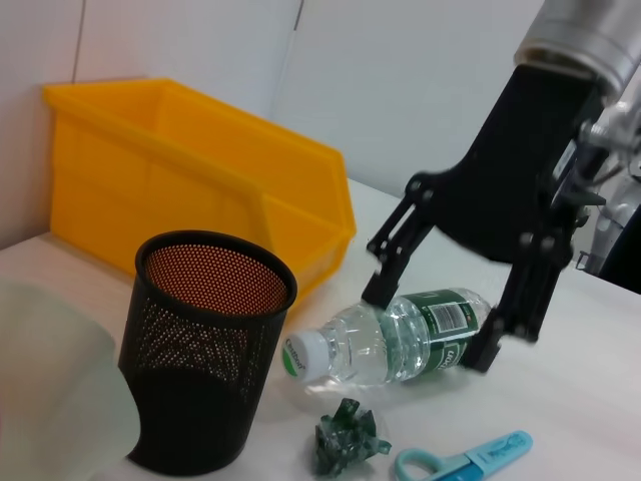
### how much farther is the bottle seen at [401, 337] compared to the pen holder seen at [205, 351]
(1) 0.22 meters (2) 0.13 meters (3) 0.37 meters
(2) 0.13 meters

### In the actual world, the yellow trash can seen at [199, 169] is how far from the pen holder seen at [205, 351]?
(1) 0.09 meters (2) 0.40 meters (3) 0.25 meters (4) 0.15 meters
(4) 0.15 meters

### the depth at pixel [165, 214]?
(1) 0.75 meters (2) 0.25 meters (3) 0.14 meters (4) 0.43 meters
(4) 0.43 meters

